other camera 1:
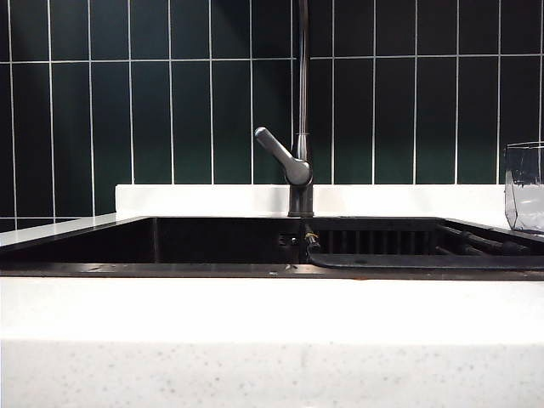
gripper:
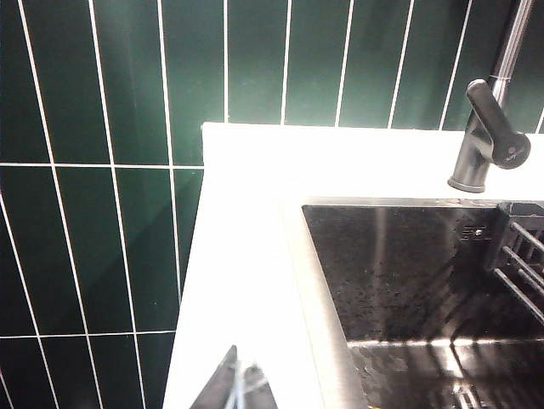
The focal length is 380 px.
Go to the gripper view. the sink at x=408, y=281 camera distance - 0.489 meters
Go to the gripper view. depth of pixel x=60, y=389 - 0.694 meters
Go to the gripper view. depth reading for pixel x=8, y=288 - 0.603 meters
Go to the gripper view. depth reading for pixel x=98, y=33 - 0.473 meters
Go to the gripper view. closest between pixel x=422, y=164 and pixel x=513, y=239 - pixel x=513, y=239
